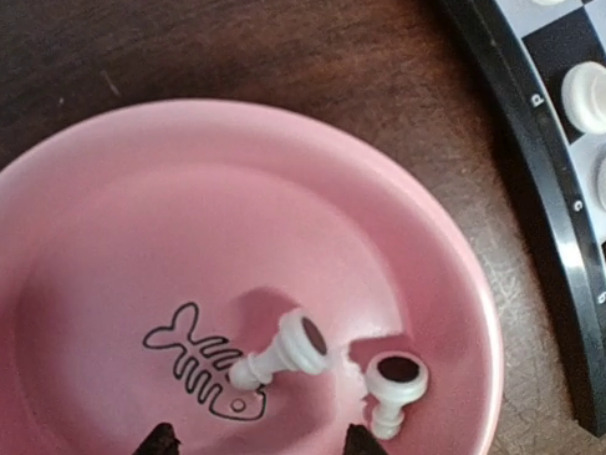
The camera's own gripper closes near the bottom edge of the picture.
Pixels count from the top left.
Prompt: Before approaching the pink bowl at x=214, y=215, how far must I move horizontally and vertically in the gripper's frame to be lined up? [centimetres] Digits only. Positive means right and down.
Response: (-1.1, -5.0)

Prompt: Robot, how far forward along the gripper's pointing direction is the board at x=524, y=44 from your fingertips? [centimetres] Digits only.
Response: 3.6

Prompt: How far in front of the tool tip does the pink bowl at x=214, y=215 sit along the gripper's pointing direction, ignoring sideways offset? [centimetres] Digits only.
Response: 2.5

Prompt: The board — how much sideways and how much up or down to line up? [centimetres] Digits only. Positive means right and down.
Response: (6.8, -9.4)

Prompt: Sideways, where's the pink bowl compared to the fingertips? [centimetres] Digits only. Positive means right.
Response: -1.1

